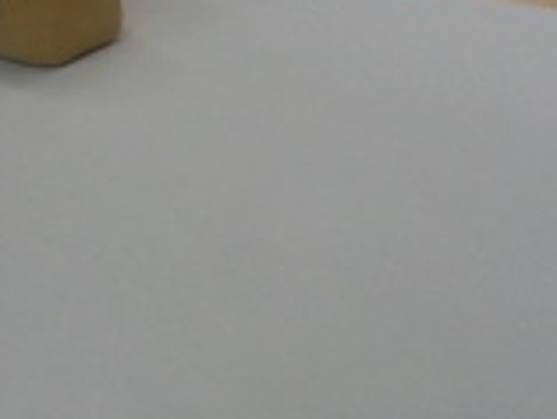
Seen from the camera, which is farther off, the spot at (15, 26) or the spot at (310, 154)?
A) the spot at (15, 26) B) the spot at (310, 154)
A
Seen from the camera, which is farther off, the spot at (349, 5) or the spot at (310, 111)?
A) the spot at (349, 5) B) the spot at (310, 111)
A
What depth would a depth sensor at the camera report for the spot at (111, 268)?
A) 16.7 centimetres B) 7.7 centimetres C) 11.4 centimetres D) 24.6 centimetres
D
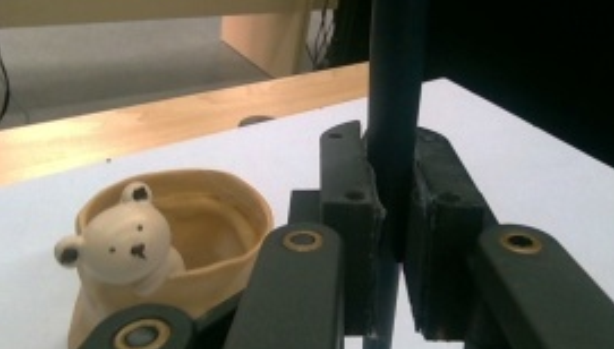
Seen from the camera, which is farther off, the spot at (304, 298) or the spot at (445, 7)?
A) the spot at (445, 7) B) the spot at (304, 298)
A
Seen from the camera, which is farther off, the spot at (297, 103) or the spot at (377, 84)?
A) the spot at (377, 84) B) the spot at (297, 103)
B
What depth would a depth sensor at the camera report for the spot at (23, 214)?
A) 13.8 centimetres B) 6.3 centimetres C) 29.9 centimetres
C
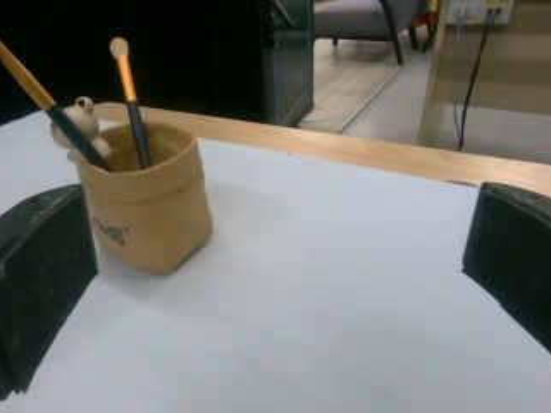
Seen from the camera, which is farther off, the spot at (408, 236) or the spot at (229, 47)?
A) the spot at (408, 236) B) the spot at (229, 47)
B
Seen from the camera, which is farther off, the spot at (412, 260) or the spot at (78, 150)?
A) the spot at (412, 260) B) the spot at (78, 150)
A
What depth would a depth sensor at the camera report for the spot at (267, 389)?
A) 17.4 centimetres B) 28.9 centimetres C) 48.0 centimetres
A
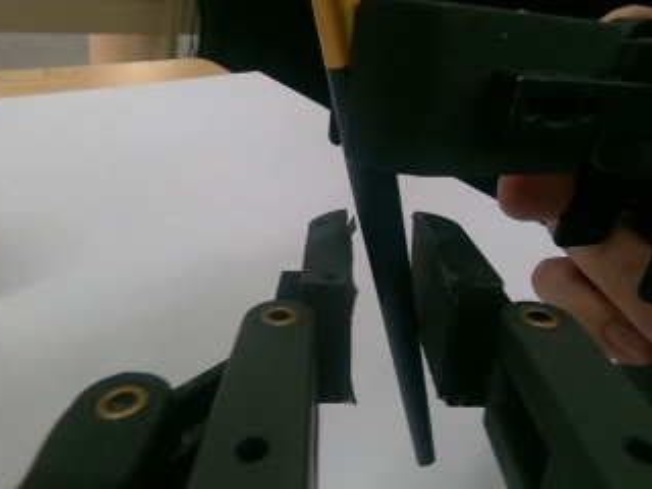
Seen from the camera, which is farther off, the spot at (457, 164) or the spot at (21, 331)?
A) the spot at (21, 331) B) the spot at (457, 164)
A
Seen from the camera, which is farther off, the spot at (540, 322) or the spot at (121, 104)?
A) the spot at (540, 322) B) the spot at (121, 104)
B
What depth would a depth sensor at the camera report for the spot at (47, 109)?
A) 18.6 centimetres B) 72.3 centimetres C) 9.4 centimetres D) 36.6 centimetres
D
